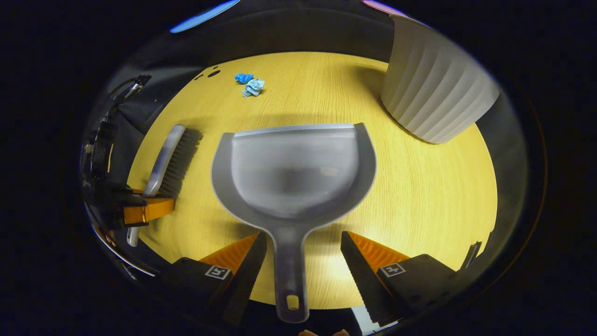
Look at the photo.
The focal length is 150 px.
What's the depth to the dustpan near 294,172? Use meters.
0.182 meters
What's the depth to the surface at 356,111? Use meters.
0.225 meters
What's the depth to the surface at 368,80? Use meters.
0.269 meters
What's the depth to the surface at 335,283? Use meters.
0.129 meters
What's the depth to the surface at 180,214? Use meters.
0.170 meters
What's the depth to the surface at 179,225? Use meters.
0.163 meters
